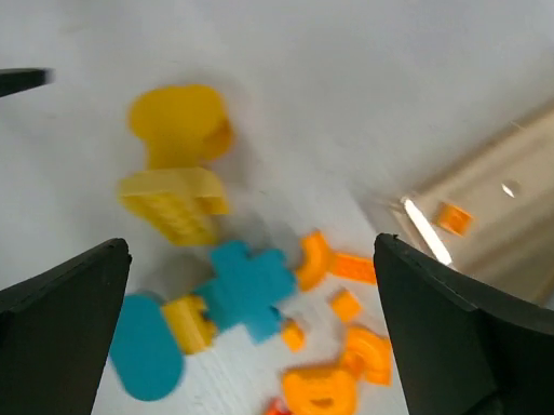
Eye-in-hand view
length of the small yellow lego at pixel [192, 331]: 3.1 centimetres
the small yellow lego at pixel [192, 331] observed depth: 24.1 centimetres
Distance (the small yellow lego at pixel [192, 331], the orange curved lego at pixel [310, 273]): 8.7 centimetres
